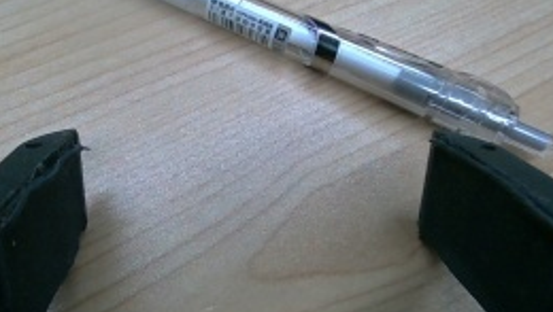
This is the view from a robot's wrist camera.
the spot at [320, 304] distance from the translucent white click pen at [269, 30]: 6.9 cm
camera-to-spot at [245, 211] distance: 10.8 cm
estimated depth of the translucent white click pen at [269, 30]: 12.3 cm
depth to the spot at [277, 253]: 10.5 cm
